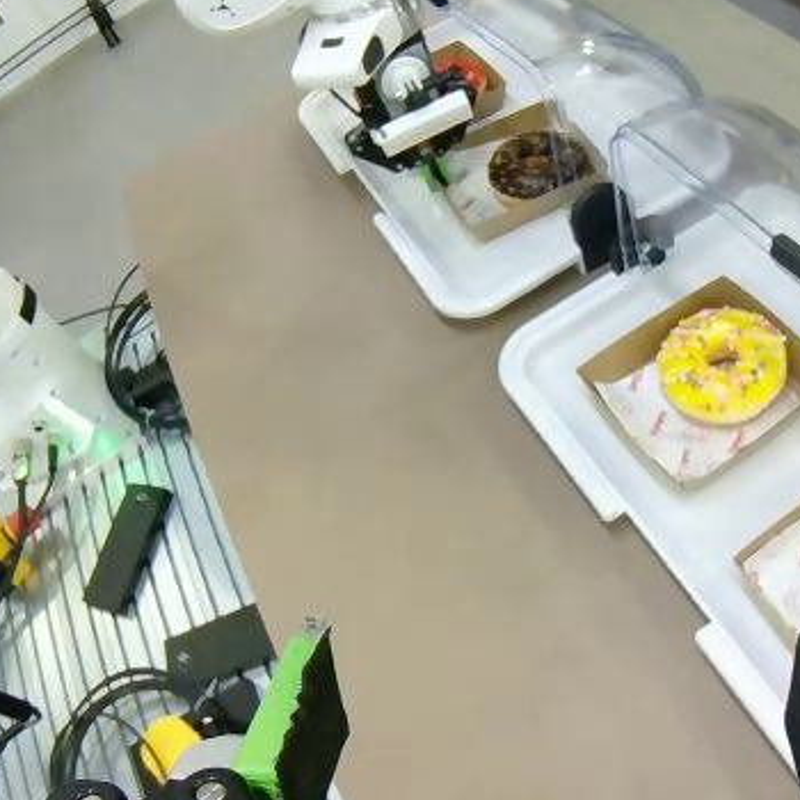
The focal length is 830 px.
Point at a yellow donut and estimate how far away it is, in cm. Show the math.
Location: (721, 362)
Opposite edges: (659, 365), (785, 365)
Size in the image = 785 - 659 = 126 px
Actual size ≈ 9.1 cm
Depth = focal length × actual size / size in the image = 830 × 9.1 / 126 = 59.9 cm
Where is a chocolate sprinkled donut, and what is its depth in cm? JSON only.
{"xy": [524, 168], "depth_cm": 75.6}
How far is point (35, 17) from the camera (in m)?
3.100
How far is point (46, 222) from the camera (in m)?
2.513
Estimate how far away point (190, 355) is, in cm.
76.7
